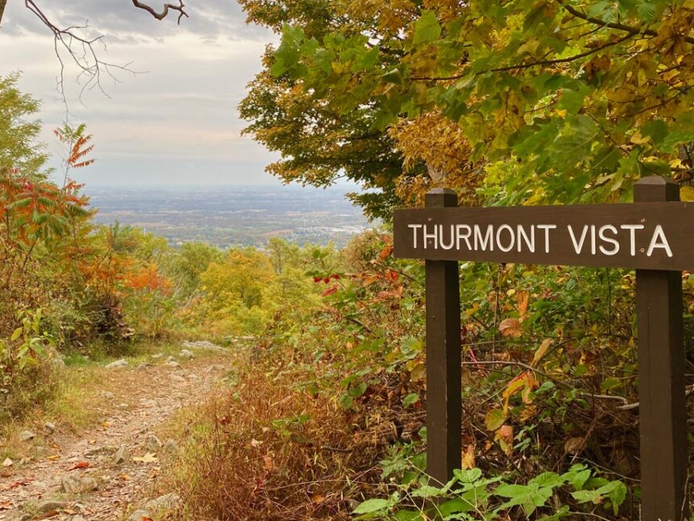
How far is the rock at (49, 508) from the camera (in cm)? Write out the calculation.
Edge pixels: (32, 511), (66, 504)
Real span: about 24.0 cm
Span in the image = sqrt((66 - 32)^2 + (511 - 504)^2) = 35 px
Focal length: about 600 px
Depth = focal length * real span / span in the image = 600 * 24.0 / 35 = 411.4 cm
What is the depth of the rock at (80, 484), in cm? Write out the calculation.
Edge pixels: (61, 484), (98, 482)
Real span: about 28.2 cm
Span in the image = sqrt((98 - 61)^2 + (484 - 482)^2) = 37 px
Depth = focal length * real span / span in the image = 600 * 28.2 / 37 = 457.3 cm
